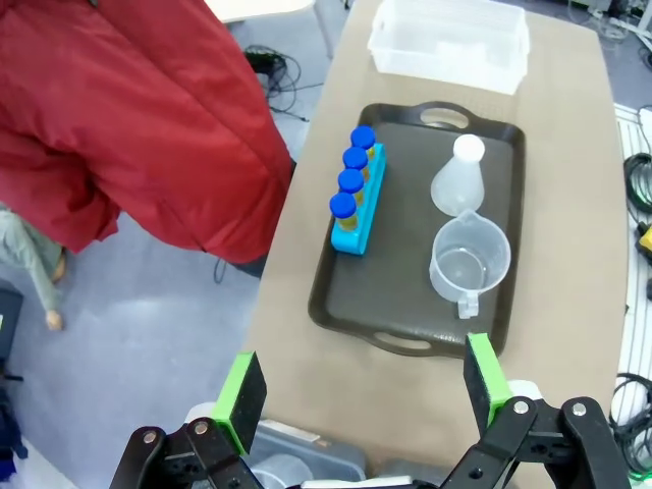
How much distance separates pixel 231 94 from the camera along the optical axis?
540mm

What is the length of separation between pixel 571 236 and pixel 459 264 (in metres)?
0.20

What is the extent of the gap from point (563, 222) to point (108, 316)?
2.03m

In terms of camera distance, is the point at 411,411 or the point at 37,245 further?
the point at 37,245

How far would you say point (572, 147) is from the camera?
544 mm

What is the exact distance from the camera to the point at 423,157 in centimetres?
59.1

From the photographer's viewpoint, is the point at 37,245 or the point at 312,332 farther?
the point at 37,245

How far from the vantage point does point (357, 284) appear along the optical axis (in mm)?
554

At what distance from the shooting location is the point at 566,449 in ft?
0.24

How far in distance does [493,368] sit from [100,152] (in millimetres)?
488

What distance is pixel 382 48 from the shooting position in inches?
23.24

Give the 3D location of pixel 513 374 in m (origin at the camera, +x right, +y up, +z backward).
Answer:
(0.269, -0.180, -0.471)

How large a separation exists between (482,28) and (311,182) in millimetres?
495

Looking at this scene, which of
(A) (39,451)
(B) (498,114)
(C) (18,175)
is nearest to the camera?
(C) (18,175)

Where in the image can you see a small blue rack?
(363, 210)

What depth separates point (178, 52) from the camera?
0.43 meters

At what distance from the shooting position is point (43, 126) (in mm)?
331

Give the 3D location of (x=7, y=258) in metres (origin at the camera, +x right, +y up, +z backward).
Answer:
(-1.790, -0.044, -1.502)
